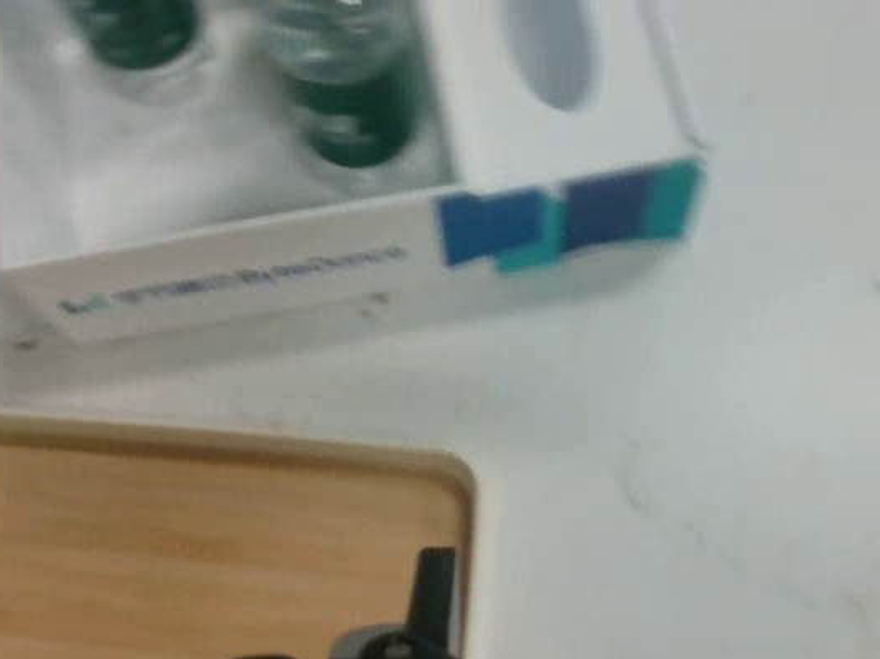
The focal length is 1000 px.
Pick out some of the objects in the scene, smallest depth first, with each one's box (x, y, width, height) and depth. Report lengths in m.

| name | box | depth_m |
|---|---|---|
| green labeled bottle | [262, 0, 156, 169] | 0.404 |
| green labeled bottle | [63, 0, 138, 71] | 0.460 |

